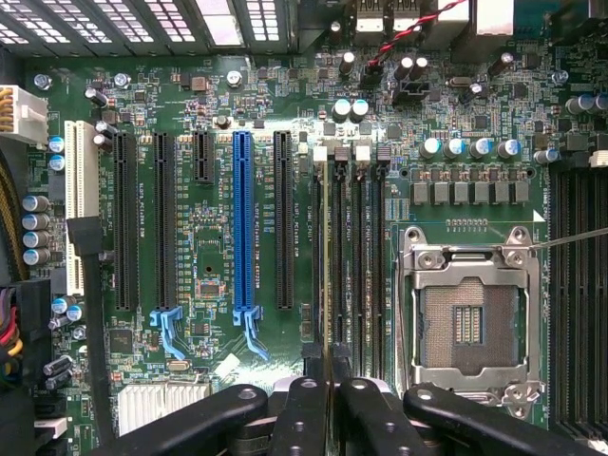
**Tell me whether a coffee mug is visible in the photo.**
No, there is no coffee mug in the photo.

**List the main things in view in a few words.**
Circuit board, processor socket, slots, capacitors, cables, gripper

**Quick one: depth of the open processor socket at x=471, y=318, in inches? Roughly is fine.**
The scene depth at the open processor socket at x=471, y=318 is 8 inches.

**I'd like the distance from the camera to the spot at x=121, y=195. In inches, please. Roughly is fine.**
The range from the camera to the spot at x=121, y=195 is 8 inches.

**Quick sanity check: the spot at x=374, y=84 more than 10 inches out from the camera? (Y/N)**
N.

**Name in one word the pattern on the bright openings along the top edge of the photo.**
Grid

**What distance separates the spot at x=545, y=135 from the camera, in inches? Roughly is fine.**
From where the picture was taken, the spot at x=545, y=135 is about 8 inches away.

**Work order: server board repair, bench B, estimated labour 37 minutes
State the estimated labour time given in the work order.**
The estimated labour time is 37 minutes.

